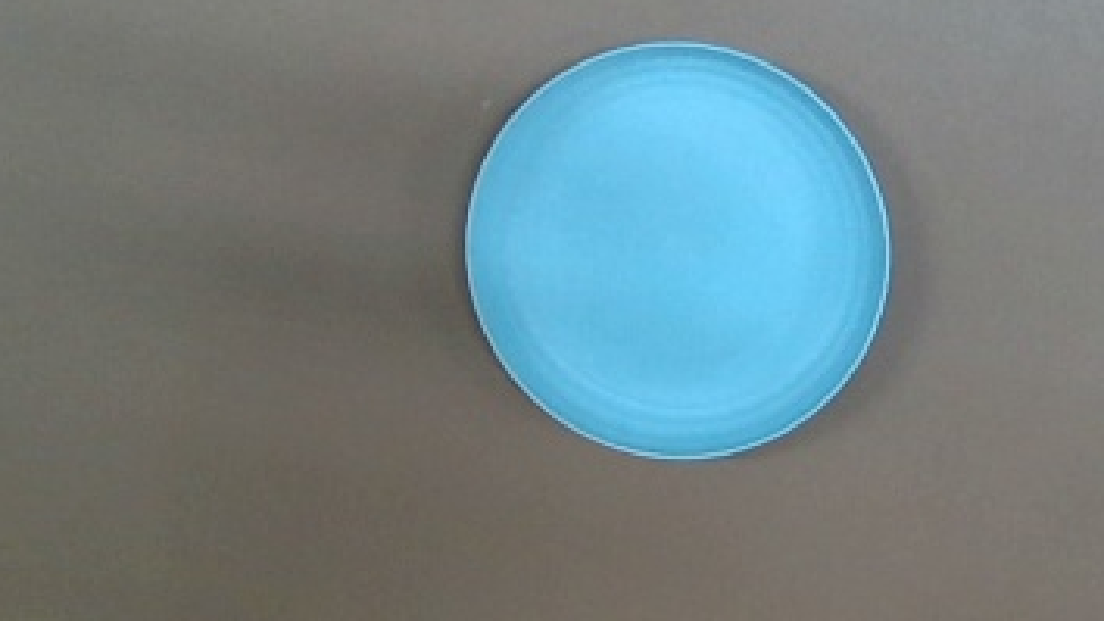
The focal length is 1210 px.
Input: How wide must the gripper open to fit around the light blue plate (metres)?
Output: 0.201
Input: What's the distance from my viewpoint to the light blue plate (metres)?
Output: 0.588
